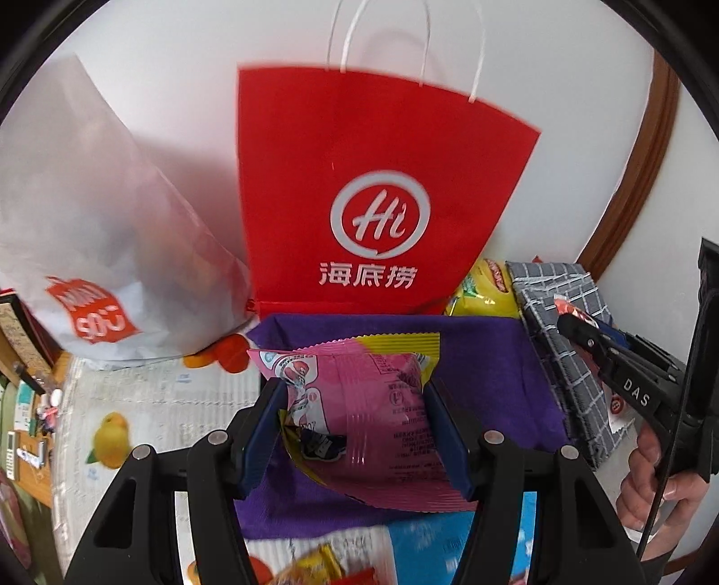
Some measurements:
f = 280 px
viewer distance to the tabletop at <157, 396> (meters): 0.23
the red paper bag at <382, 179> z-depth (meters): 0.19
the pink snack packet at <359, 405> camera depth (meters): 0.10
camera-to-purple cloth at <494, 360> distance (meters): 0.32
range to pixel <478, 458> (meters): 0.06
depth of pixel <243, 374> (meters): 0.27
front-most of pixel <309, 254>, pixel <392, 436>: pixel <392, 436>
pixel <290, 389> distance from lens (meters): 0.11
